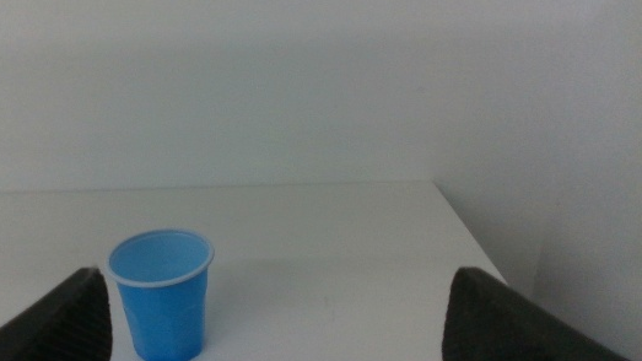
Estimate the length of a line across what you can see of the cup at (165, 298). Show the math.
Actual size ≈ 5.5 cm
Edges: (122, 298), (205, 298)
Size in pixels = 205 − 122 = 83 px
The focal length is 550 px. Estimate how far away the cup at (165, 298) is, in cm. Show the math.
Distance = focal length × actual size ÷ size in pixels = 550 × 5.5 ÷ 83 = 36.4 cm
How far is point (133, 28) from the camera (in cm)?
58.8
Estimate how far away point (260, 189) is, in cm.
66.1
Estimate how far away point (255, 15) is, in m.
0.583
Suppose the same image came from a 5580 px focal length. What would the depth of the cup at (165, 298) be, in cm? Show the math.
Distance = focal length × actual size ÷ size in pixels = 5580 × 5.5 ÷ 83 = 369.8 cm
